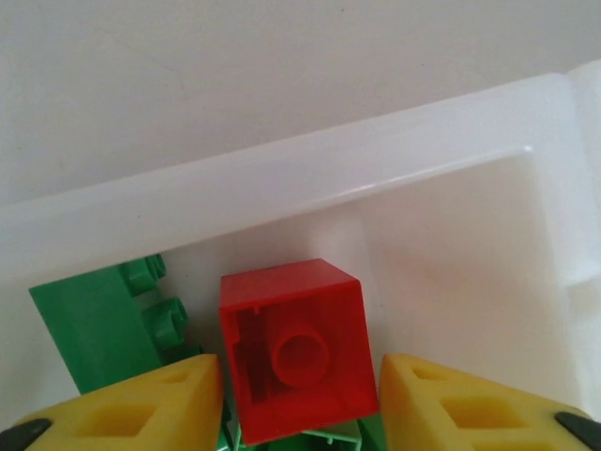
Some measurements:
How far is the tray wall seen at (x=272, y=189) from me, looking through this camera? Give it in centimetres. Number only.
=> 12.3
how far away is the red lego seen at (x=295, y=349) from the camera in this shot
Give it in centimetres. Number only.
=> 9.0
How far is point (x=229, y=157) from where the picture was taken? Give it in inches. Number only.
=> 4.9
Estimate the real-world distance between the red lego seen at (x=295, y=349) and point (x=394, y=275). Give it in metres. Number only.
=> 0.056
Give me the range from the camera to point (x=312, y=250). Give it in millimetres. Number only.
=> 128
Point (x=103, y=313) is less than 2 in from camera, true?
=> No.
